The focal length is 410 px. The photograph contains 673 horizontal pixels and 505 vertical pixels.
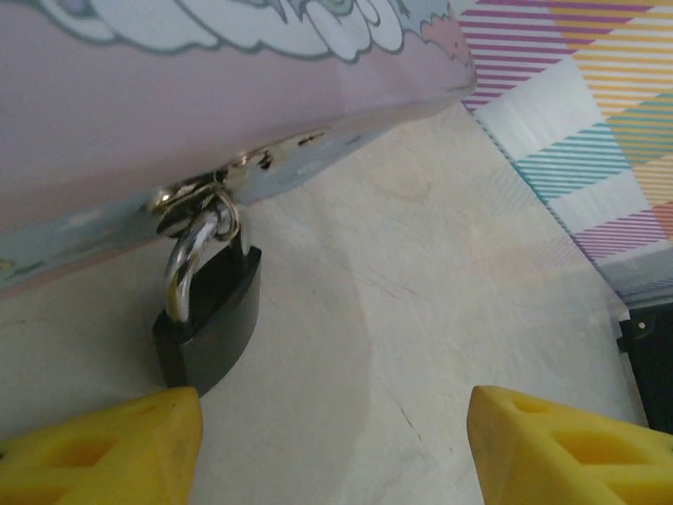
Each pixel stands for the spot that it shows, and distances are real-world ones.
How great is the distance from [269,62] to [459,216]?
0.768 feet

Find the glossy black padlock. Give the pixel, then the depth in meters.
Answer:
(216, 317), 0.089 meters

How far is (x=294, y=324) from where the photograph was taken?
0.139 metres

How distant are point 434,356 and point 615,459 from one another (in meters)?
0.132

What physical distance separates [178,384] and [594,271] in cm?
56.7

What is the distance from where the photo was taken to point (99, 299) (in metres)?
0.097

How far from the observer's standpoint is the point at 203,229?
76mm

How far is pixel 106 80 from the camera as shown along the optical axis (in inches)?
1.40

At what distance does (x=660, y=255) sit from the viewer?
0.567 m

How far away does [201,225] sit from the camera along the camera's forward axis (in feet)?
0.248

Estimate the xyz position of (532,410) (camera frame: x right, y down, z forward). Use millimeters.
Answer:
(38, 29, 77)

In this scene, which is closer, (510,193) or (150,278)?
(150,278)

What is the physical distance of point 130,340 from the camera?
100 mm

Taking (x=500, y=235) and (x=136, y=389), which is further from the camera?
(x=500, y=235)

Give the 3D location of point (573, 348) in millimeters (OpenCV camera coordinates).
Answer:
(215, 84, 362)

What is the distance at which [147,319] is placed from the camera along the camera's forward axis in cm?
10.4

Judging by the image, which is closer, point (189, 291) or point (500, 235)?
point (189, 291)

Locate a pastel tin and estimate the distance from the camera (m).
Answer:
[211,95], 0.044 m

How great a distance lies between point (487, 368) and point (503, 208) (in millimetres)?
155
